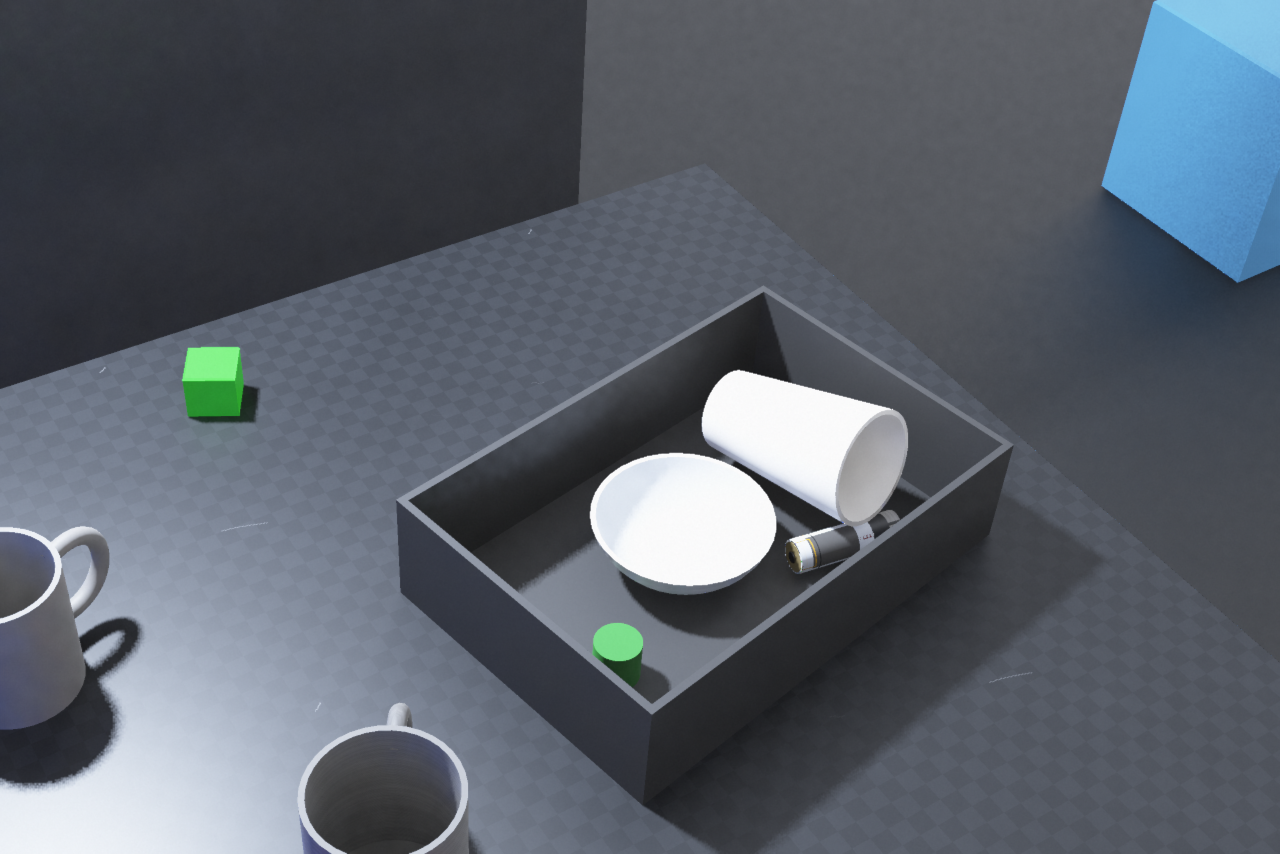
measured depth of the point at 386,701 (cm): 95.1
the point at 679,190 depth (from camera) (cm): 133.2
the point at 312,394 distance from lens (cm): 113.4
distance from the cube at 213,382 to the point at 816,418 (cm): 37.8
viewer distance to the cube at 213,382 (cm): 109.2
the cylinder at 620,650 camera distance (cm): 95.0
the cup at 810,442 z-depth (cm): 101.3
